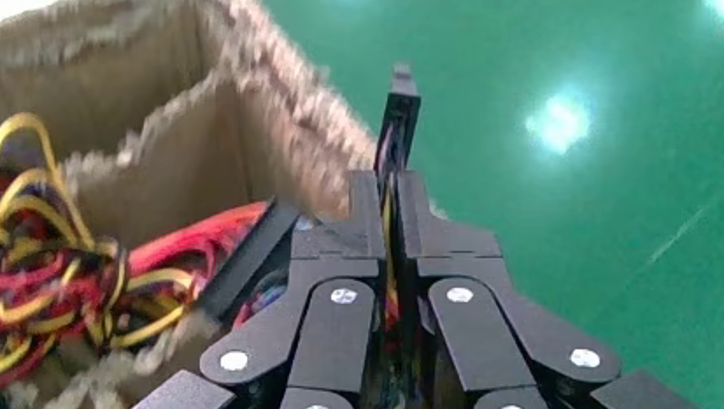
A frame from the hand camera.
<question>Where in the image can you see the box?</question>
<answer><256, 72></answer>
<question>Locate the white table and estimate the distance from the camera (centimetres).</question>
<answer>not found</answer>
<question>Work out how far the point at <146, 151> is from the camera's viewpoint. I need it in centimetres.</question>
<answer>29.8</answer>
